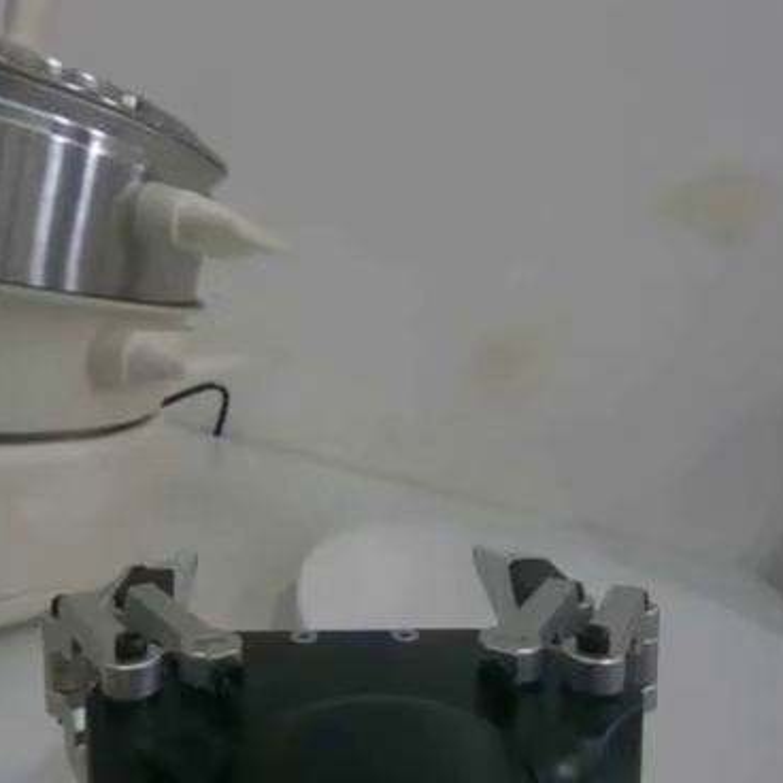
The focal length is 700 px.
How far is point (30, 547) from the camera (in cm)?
27.5
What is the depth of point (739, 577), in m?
0.64
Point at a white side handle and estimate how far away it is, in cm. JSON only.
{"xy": [179, 215], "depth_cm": 27.0}
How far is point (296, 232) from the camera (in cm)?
63.7
